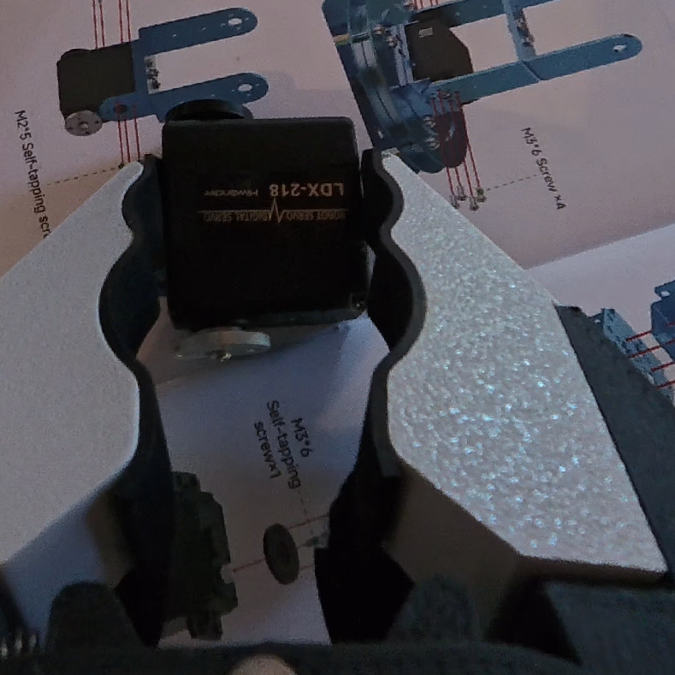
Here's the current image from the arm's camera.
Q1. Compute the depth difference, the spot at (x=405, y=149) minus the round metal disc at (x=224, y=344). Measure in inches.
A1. 1 inch

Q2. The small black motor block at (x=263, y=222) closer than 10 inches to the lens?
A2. yep

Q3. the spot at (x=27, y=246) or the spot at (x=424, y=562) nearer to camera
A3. the spot at (x=424, y=562)

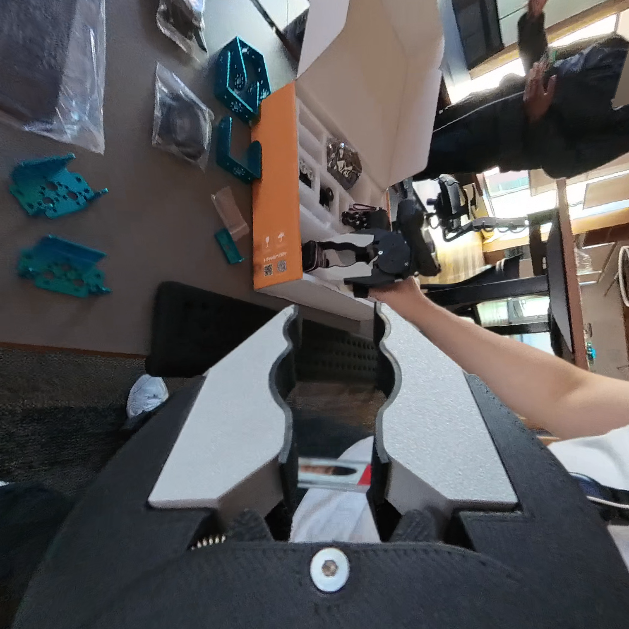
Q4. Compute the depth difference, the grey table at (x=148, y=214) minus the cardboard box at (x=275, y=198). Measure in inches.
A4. -4 inches

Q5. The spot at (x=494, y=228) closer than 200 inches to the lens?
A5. yep

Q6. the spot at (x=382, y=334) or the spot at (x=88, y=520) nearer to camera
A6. the spot at (x=88, y=520)

